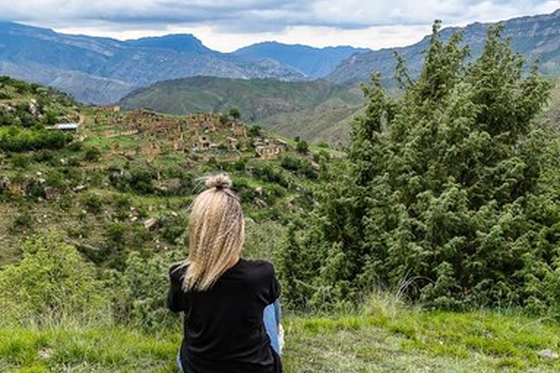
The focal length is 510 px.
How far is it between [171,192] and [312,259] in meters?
45.3

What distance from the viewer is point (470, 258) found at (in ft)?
31.3

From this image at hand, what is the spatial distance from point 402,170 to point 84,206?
4181 centimetres

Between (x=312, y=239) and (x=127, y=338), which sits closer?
(x=127, y=338)

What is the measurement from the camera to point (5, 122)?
60.9 m

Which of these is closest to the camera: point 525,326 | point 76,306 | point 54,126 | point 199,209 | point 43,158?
point 199,209

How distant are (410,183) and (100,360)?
6929 millimetres

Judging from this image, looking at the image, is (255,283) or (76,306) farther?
(76,306)

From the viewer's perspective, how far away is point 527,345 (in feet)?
23.9

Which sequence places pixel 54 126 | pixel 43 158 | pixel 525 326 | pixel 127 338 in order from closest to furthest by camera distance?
pixel 127 338, pixel 525 326, pixel 43 158, pixel 54 126

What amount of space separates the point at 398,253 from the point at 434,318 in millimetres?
1810

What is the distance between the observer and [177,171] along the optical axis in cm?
5858

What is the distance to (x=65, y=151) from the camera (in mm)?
58912

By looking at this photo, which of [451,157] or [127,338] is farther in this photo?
[451,157]

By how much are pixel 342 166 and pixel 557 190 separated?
168 inches

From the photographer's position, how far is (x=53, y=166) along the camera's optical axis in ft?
174

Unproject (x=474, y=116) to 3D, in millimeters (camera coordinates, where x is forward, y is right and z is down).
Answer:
(10759, 3812, -1358)

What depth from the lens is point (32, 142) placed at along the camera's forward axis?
5583cm

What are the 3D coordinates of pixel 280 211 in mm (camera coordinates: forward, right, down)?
(50732, -81, 2500)

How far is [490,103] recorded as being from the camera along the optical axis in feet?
39.5

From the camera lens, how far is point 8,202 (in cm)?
4414

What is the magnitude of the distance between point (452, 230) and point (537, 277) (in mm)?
1594

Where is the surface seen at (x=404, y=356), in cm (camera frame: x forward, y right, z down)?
(655, 157, 216)
